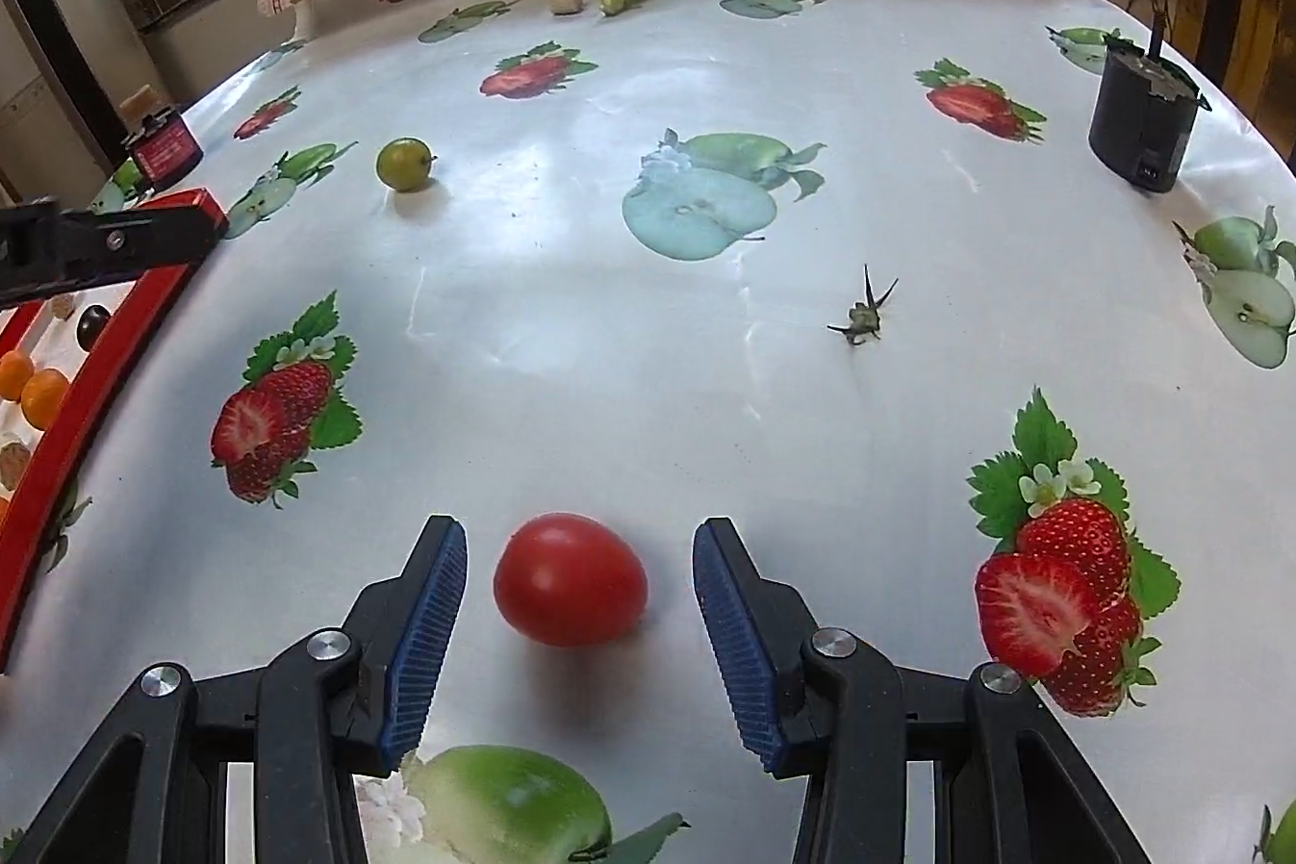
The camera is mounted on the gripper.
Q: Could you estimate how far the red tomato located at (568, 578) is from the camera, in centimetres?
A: The camera is 12.0 centimetres from the red tomato located at (568, 578).
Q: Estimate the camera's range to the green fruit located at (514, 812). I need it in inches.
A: About 4.3 inches.
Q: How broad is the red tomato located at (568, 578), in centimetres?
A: Around 3.3 centimetres across.
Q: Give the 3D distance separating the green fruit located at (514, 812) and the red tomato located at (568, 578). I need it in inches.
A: Somewhere around 2.4 inches.
